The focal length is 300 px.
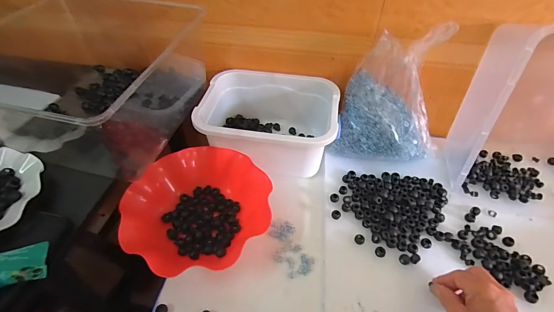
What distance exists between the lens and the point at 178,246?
1.532 feet

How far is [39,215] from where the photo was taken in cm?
39.6

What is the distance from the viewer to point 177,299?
42.1 cm

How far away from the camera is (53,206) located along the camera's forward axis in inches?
16.13

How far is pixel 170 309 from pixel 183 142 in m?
0.37

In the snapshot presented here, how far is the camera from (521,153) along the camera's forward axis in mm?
598

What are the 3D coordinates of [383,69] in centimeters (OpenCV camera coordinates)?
(18.1, -14.8, 50.5)

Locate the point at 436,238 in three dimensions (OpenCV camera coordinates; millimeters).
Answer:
(254, 131, 472)

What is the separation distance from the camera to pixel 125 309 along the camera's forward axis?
0.60 metres

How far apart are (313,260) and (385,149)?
0.24 metres

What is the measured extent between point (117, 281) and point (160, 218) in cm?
18.5

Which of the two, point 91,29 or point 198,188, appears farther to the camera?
point 91,29

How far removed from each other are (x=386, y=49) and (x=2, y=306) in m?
0.60

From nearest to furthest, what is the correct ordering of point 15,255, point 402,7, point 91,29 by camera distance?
point 15,255 → point 402,7 → point 91,29

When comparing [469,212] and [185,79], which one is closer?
[469,212]

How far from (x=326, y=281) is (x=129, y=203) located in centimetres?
33.7

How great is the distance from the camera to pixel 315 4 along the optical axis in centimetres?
51.2

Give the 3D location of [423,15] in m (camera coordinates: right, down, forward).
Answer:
(0.240, -0.231, 0.487)

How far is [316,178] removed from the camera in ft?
1.88

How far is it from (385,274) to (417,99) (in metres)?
0.32

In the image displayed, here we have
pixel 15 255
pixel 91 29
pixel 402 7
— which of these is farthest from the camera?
pixel 91 29

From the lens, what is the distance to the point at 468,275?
1.211ft

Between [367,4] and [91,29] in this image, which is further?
[91,29]
